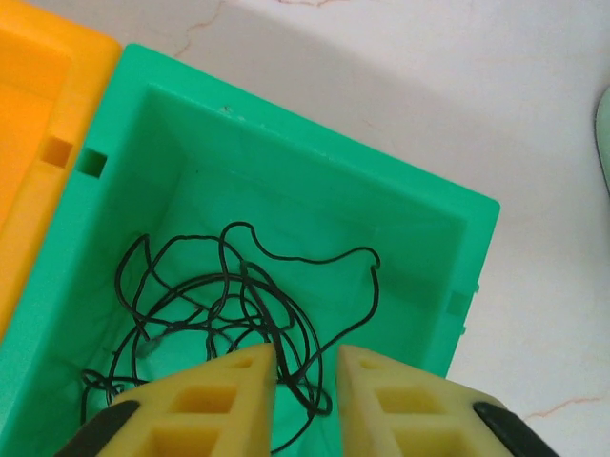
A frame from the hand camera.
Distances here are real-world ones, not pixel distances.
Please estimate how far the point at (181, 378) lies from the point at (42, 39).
9.4 cm.
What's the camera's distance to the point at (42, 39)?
9.7 cm.
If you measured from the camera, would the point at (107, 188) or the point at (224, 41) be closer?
The point at (107, 188).
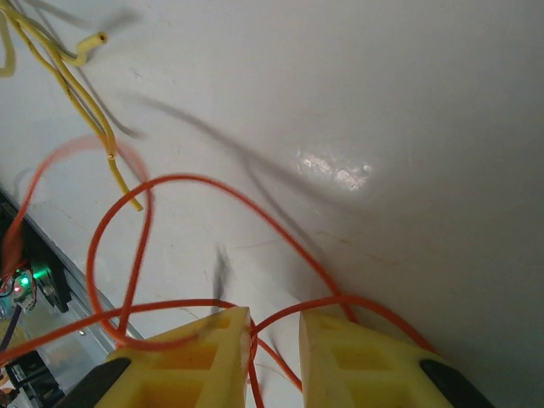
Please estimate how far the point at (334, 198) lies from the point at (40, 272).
35.6 cm.
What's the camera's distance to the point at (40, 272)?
32.8 cm.
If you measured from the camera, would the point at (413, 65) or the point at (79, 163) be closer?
The point at (413, 65).
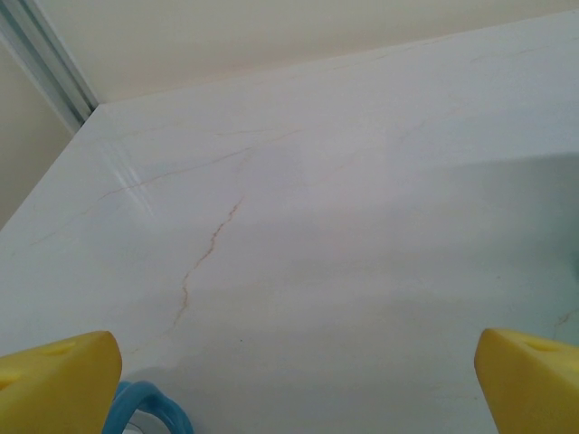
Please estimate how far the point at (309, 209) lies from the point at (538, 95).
20.4 cm.
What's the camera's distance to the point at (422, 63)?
34.6 cm.
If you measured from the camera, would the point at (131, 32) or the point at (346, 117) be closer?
The point at (346, 117).
